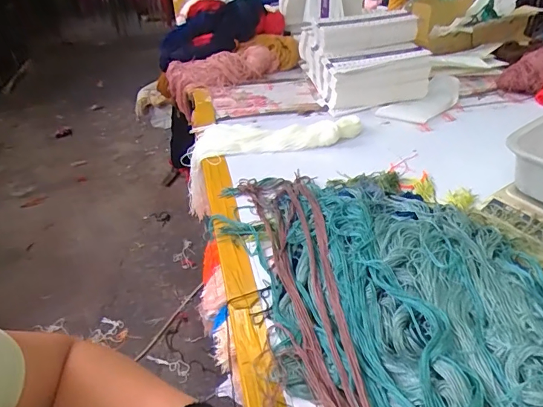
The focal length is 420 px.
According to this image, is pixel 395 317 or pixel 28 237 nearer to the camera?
pixel 395 317

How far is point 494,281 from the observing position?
425 millimetres

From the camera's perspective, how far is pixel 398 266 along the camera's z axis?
0.451m

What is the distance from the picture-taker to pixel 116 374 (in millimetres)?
306

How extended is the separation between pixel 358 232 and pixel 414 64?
0.620 meters

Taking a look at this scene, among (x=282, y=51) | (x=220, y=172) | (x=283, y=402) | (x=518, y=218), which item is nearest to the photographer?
(x=283, y=402)

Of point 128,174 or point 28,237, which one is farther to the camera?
point 128,174

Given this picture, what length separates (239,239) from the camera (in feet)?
1.994

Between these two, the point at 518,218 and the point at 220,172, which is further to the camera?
the point at 220,172

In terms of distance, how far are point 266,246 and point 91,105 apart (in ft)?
6.484

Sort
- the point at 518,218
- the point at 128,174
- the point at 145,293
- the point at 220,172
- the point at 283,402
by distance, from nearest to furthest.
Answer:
the point at 283,402
the point at 518,218
the point at 220,172
the point at 145,293
the point at 128,174

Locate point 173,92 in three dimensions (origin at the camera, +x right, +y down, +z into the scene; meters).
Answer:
(-0.252, -0.285, 1.080)

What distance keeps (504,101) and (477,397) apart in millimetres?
873

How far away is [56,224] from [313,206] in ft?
4.517

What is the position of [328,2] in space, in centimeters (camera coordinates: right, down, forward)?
(14.7, -52.5, 109.6)

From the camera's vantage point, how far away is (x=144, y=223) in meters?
1.578

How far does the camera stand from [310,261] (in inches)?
20.76

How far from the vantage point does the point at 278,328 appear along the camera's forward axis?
482 mm

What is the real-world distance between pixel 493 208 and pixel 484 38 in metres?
0.842

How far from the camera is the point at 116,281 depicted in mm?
1370

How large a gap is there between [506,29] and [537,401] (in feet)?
4.105

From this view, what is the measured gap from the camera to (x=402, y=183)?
727mm

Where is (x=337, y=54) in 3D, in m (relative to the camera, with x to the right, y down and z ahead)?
(0.153, -0.343, 0.969)
